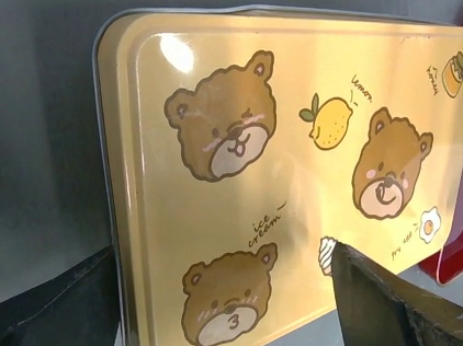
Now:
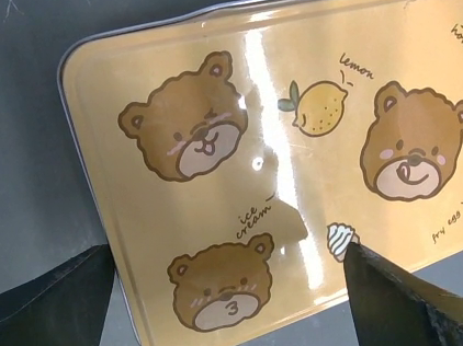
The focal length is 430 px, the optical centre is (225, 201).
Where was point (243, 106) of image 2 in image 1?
moved
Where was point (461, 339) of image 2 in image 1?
on the gripper
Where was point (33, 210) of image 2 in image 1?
[32, 200]
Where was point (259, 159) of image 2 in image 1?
moved
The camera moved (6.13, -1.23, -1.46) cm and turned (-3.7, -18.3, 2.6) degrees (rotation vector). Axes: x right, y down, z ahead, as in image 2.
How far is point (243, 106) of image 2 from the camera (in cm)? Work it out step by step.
Same point in image 1: it moved, so can't triangulate
Estimated depth ≈ 14.3 cm
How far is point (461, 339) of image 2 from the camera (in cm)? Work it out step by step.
Same point in image 1: it moves with the camera, so can't triangulate
Estimated depth ≈ 7.4 cm
